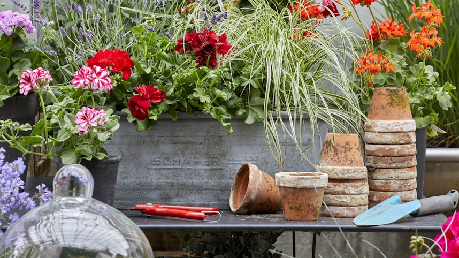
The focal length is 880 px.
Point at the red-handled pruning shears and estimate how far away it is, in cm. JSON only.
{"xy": [180, 211], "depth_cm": 204.2}
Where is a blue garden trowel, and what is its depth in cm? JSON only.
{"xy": [405, 209], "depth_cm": 197.6}
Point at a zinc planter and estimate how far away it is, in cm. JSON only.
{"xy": [194, 159], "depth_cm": 216.2}
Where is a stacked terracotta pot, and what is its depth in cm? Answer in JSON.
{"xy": [390, 146], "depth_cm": 211.4}
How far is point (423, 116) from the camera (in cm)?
224.7
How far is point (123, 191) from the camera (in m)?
2.170
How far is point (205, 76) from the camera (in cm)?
215.2
